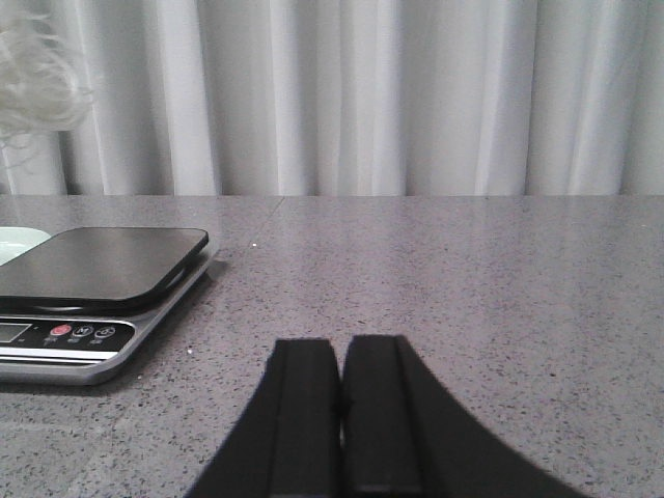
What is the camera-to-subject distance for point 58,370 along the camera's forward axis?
29.0 cm

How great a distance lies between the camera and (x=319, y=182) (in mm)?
745

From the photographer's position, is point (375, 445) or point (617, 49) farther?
point (617, 49)

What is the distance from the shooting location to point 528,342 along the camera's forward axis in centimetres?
34.6

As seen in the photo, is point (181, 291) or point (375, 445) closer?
point (375, 445)

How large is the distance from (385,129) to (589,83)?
259mm

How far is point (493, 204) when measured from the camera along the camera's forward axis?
25.44 inches

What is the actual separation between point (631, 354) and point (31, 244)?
1.719 feet

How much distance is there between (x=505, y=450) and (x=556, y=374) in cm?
27.5

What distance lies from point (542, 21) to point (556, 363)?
0.490 meters

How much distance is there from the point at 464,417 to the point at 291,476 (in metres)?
0.027

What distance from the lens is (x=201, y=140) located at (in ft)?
2.353

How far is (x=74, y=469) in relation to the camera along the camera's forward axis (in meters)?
0.247

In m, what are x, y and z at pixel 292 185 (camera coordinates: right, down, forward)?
(-0.053, -0.074, 0.730)

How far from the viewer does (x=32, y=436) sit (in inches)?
10.54

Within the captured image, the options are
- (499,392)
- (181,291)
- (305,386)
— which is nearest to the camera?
(305,386)

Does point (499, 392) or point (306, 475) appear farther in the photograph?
point (499, 392)

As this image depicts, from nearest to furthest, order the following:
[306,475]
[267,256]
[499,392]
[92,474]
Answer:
[306,475] < [92,474] < [499,392] < [267,256]

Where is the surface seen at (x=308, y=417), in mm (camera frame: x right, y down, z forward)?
(-3, 28, 79)

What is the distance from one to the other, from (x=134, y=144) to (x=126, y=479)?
23.22 inches

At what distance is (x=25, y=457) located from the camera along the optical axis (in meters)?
0.254

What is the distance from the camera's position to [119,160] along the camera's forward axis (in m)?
0.740

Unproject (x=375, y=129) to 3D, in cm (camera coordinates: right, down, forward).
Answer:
(6.3, -14.7, 69.5)
